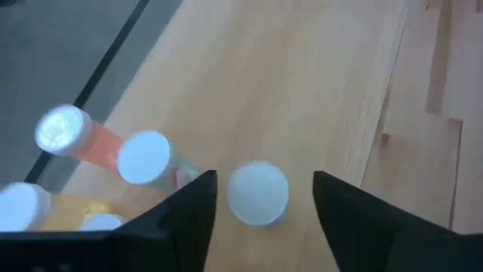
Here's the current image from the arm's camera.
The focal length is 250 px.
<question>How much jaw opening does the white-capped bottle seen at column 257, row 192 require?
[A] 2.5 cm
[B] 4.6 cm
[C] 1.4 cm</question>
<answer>[A] 2.5 cm</answer>
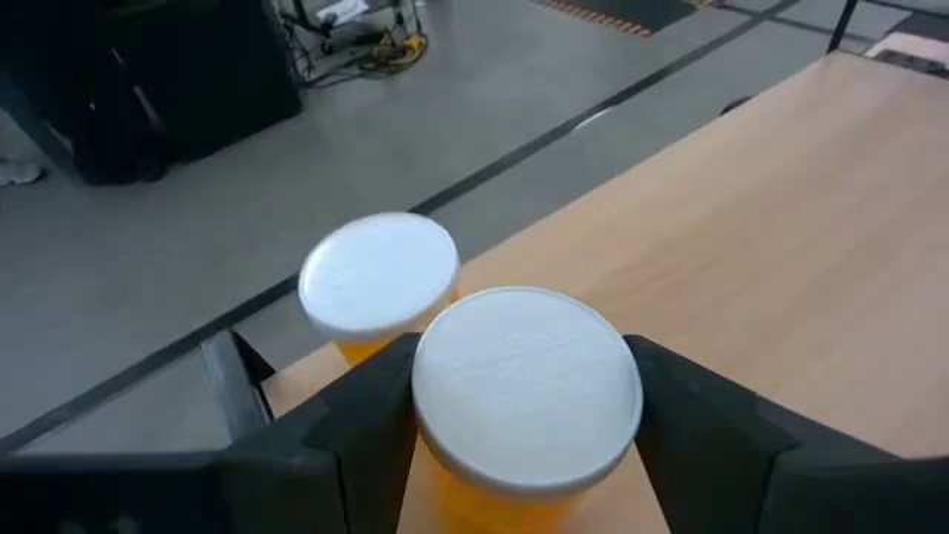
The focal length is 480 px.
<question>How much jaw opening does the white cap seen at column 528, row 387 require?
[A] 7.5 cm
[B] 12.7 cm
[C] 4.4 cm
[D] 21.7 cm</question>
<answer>[C] 4.4 cm</answer>
